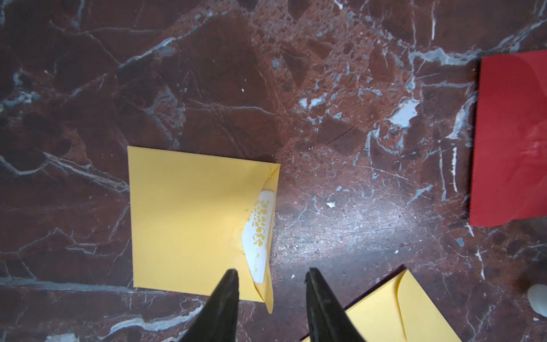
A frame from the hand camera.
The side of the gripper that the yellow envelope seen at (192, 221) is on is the left.
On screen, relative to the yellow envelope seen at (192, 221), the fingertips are lower.
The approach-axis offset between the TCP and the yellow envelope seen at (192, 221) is 5 centimetres.
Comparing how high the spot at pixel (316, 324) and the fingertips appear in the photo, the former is lower.
